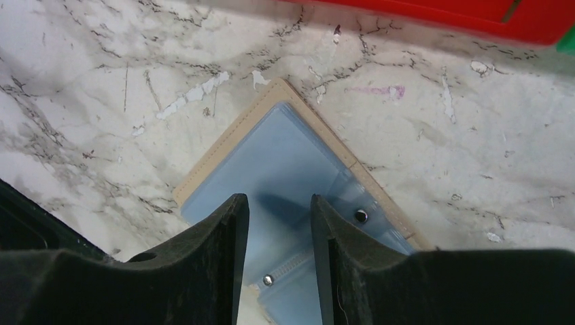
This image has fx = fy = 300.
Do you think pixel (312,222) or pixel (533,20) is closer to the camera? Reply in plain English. Between pixel (312,222) and pixel (533,20), the lens is nearest to pixel (533,20).
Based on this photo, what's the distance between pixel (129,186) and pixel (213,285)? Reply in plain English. The vector from pixel (129,186) to pixel (213,285) has a length of 0.158 m.
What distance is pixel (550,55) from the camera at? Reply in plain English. The z-distance from the camera to pixel (550,55) is 0.108 m.
